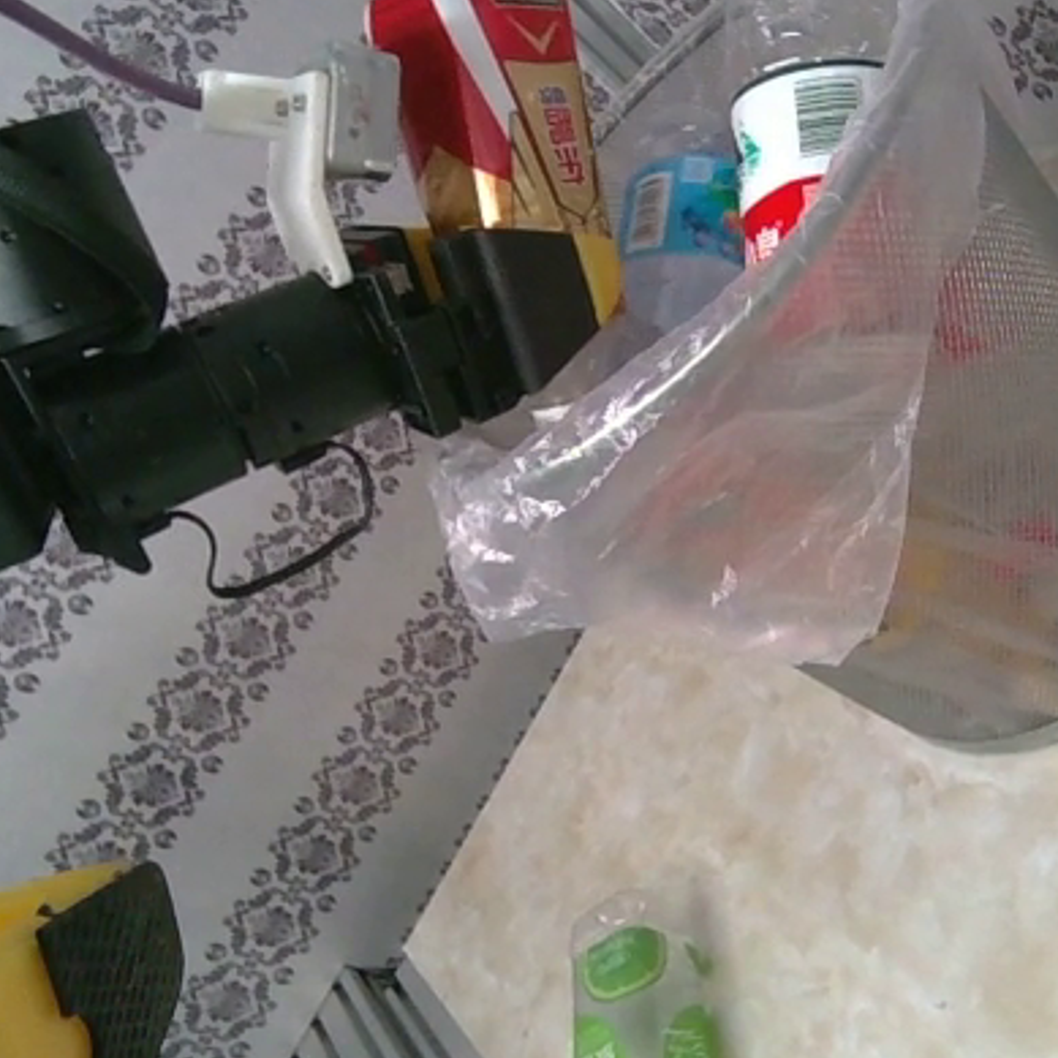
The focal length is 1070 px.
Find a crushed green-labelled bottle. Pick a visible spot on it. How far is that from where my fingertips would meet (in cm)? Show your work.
Where the fingertips would meet: pixel (687, 916), depth ≈ 9.3 cm
Crushed green-labelled bottle: pixel (645, 1037), depth ≈ 49.9 cm
Ahead = object depth − fingertip depth = 49.9 − 9.3 = 40.6 cm
Right of the fingertips ≈ -1.7 cm
Down from the fingertips ≈ 21.1 cm
Distance = √(ahead² + right² + down²) = √(40.6² + (-1.7)² + 21.1²) = 45.8 cm
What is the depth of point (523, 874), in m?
0.724
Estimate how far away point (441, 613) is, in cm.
84.8
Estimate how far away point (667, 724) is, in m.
0.699
